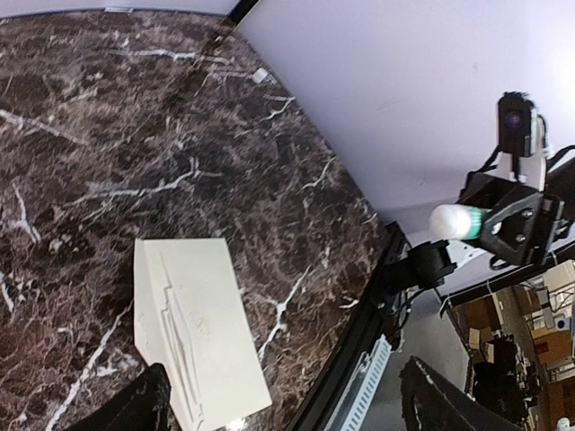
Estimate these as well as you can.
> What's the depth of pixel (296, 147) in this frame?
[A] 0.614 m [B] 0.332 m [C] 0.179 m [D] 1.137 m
[A]
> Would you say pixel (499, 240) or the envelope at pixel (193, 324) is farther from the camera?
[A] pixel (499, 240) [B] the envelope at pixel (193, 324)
[B]
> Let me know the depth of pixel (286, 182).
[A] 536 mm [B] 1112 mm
[A]
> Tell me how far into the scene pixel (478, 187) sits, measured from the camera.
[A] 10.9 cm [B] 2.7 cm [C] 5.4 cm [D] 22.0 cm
[D]
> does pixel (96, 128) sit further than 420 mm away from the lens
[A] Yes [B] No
[B]
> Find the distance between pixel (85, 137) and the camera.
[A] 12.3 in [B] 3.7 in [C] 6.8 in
[A]
